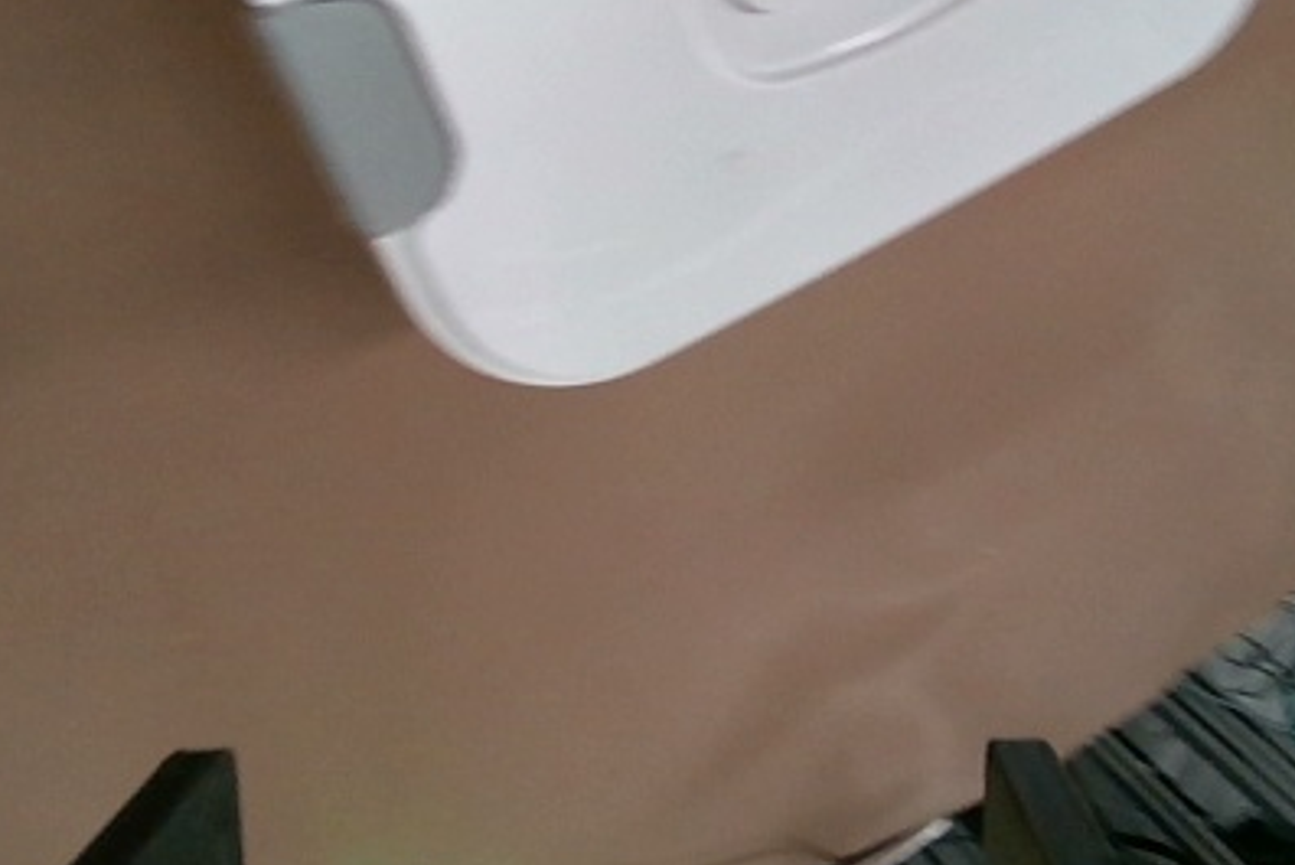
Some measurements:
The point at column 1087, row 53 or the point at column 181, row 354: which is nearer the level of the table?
point at column 181, row 354
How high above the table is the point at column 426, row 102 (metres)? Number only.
0.156
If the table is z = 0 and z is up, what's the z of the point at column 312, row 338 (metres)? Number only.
0.000
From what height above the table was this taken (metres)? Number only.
0.466
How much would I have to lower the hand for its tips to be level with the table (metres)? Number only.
0.356
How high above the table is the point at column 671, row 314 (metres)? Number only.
0.154
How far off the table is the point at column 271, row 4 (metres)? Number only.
0.150
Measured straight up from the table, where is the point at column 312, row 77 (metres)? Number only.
0.155
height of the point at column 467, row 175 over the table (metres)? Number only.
0.154
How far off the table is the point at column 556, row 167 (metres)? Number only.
0.154
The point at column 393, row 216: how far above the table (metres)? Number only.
0.156
